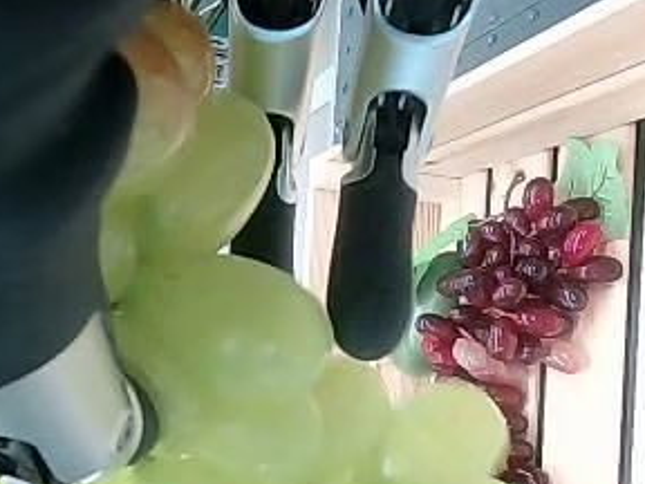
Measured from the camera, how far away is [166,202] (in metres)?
0.113

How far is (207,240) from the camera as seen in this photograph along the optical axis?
4.63 inches

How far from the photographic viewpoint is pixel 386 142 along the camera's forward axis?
0.485 feet

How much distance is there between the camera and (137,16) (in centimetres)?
6.4

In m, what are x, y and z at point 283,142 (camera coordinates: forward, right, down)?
(0.170, -0.009, -0.023)

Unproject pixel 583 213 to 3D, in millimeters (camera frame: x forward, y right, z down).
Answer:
(520, 166, -15)

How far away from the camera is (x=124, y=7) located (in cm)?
6.1

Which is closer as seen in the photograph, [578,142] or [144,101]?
[144,101]

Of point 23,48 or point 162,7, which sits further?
point 162,7

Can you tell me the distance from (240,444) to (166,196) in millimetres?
43

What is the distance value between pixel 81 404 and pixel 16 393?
1.1cm

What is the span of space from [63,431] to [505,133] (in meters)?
0.506

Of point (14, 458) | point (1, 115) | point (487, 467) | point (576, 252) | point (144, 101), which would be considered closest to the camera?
point (1, 115)

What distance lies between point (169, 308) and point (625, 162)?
1.514ft

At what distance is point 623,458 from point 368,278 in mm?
392

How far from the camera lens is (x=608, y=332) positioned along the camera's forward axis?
19.86 inches

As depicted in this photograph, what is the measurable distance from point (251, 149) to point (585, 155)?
46.5cm

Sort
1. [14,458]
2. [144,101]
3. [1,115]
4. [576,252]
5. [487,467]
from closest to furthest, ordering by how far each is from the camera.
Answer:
[1,115], [14,458], [144,101], [487,467], [576,252]

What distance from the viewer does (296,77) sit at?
0.165m

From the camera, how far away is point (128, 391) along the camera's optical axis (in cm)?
9.8

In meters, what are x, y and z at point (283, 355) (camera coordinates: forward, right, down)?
(0.113, -0.006, 0.018)

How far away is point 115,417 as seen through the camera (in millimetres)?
89

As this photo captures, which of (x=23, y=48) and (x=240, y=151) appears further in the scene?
(x=240, y=151)
